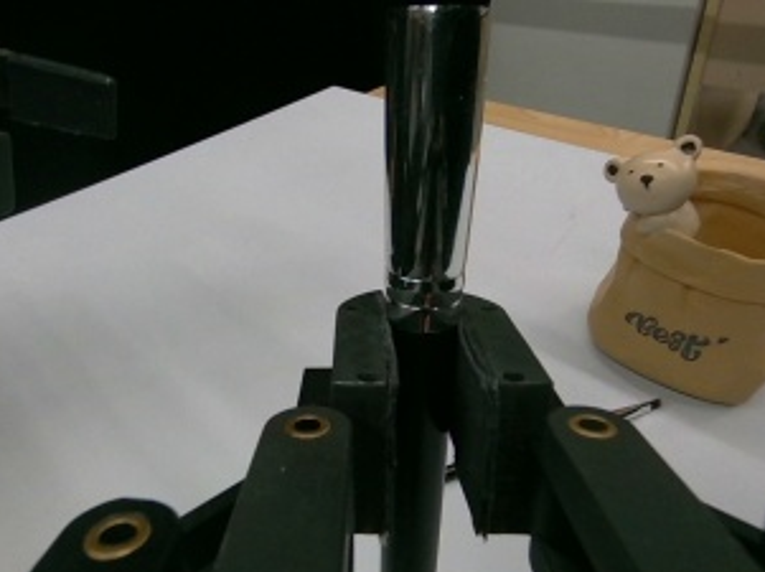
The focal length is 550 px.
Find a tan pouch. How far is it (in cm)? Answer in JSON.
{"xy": [707, 298], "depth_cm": 21.0}
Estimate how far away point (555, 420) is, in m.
0.071
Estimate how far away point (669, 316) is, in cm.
22.4
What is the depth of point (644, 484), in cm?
5.9
